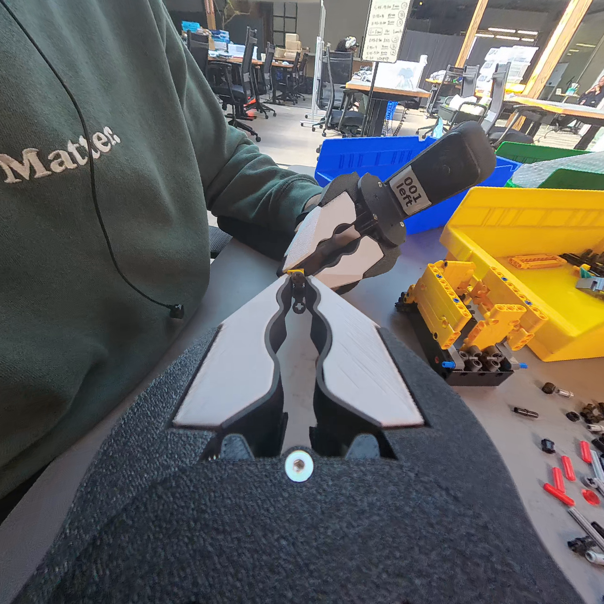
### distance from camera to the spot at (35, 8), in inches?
5.7 in

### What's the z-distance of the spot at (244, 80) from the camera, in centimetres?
296.4 cm

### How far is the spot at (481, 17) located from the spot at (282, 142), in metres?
4.751 m

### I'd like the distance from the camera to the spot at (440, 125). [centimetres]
220.1 cm

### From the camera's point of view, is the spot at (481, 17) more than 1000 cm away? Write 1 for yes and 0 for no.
0

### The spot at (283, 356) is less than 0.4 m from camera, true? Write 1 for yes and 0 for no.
1

